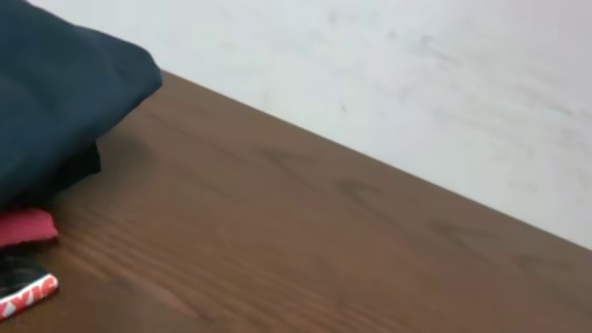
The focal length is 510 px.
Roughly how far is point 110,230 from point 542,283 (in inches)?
16.84

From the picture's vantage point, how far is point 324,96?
1.959ft

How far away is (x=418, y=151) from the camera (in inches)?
24.20

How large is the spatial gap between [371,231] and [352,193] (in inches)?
2.37

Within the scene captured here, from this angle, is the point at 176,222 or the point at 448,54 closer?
the point at 176,222

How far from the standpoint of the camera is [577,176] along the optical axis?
0.61 m

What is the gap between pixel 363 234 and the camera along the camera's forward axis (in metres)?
0.47

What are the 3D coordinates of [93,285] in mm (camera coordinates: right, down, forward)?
(-125, 73, 301)

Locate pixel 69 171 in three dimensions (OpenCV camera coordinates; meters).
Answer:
(-0.162, 0.004, 0.351)

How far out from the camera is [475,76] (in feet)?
1.87

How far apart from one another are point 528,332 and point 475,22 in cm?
30.5

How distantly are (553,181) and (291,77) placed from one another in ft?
1.06

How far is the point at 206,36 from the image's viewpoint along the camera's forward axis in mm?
581

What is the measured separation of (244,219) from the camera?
42.1 cm

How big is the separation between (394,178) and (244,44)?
23.1cm

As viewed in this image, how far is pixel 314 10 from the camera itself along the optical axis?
1.824ft

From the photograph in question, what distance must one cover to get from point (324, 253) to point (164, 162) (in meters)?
0.16

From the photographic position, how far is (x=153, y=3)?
571 mm

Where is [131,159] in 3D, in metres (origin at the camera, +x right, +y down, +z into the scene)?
(-0.142, -0.006, 0.427)

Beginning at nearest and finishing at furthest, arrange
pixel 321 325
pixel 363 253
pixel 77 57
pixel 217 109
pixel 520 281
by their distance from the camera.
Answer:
pixel 77 57
pixel 321 325
pixel 363 253
pixel 520 281
pixel 217 109

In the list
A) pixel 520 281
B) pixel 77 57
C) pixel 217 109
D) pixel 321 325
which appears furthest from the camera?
pixel 217 109

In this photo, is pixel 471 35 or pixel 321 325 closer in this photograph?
pixel 321 325

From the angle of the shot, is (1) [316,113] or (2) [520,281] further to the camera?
(1) [316,113]
